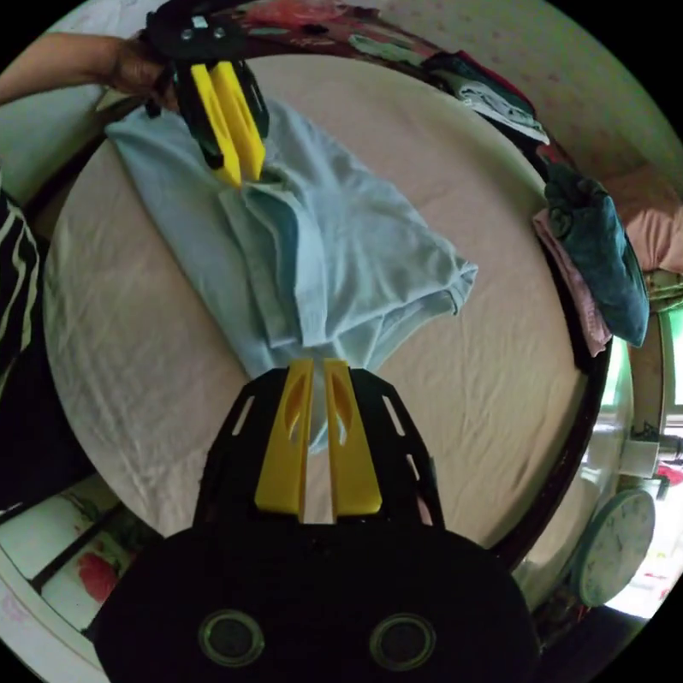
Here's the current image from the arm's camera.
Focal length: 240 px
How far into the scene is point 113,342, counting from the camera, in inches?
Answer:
6.6 inches
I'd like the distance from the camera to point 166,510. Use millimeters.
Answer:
155 millimeters
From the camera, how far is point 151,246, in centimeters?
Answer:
18.9 centimeters
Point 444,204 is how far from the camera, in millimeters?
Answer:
296 millimeters
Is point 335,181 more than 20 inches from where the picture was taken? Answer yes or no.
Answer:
No
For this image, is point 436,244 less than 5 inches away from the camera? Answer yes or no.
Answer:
No
